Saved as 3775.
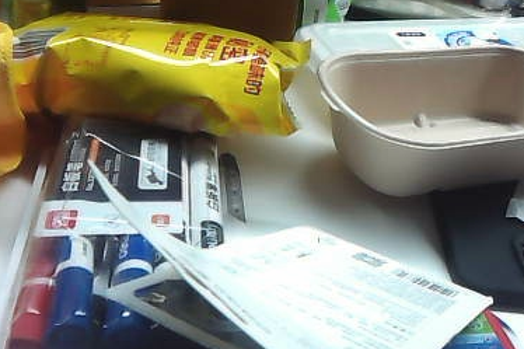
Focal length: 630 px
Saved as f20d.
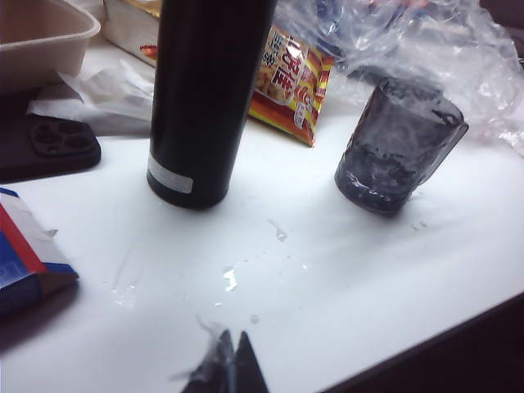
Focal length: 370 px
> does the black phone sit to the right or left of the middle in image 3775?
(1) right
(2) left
(1)
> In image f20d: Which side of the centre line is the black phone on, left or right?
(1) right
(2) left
(2)
